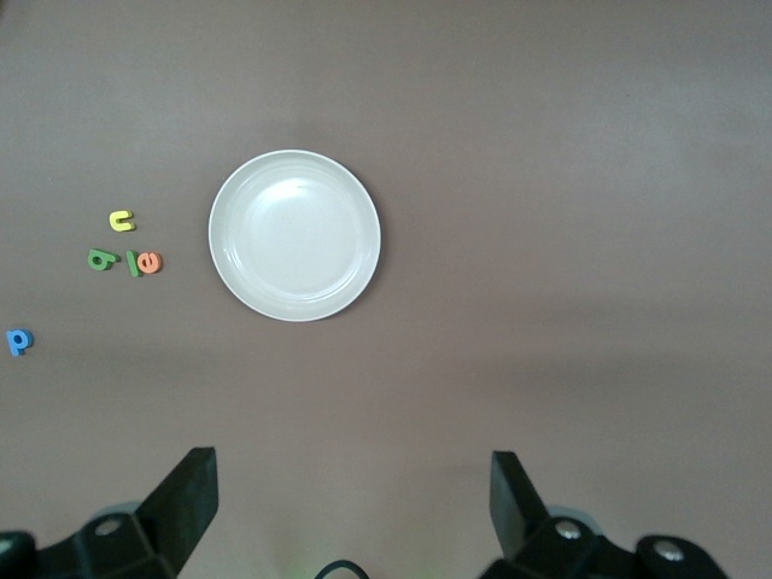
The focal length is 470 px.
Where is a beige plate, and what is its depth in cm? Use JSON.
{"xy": [294, 235], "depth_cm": 55.9}
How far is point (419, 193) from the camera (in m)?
0.55
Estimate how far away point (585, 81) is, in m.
0.52
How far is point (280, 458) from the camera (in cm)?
62.1
